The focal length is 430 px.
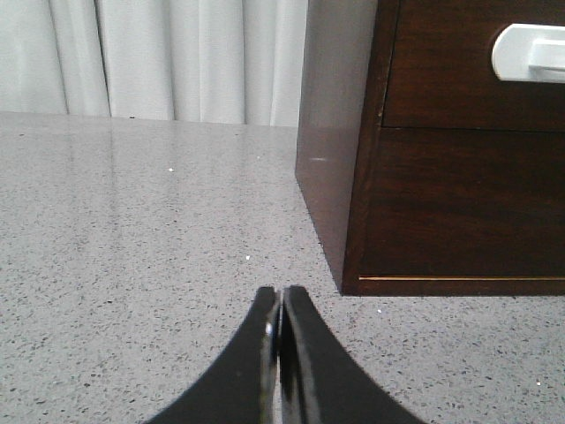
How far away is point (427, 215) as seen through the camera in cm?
27.8

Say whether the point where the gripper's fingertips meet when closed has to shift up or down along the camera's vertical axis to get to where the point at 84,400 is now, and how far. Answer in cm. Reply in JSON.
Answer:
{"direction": "down", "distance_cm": 6.3}

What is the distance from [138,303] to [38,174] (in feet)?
0.917

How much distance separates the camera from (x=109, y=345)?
23.9 centimetres

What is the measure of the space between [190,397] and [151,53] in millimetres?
718

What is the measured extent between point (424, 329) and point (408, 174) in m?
0.095

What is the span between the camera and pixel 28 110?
741mm

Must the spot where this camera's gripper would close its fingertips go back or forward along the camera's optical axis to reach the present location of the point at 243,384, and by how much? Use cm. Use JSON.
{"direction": "back", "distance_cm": 4.7}

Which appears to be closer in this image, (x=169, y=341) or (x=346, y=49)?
(x=169, y=341)

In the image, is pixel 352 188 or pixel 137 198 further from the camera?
pixel 137 198

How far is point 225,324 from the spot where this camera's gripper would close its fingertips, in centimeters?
15.6

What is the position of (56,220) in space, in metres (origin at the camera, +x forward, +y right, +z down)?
(0.377, -0.195, 0.022)

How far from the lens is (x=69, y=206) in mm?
405

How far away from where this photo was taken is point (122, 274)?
0.305 meters

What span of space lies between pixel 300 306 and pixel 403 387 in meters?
0.157

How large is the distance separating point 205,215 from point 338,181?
0.154 meters

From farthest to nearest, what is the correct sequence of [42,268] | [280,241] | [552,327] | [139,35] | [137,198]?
[139,35]
[137,198]
[280,241]
[42,268]
[552,327]

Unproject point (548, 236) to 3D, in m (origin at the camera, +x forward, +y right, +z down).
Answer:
(0.292, 0.177, 0.028)

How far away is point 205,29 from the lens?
2.277 feet

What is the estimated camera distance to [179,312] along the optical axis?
0.270 meters

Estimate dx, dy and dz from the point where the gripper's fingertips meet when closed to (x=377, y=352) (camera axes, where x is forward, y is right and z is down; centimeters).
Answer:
(13.0, 5.4, 5.6)

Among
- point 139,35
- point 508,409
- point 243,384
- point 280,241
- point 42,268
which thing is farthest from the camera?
point 139,35

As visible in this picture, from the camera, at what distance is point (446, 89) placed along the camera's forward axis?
0.820 feet

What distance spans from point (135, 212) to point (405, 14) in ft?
0.935

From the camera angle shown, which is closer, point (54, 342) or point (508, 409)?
point (508, 409)

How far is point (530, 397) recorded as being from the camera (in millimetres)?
224

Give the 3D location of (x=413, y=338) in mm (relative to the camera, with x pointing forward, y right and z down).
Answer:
(259, 77, 85)
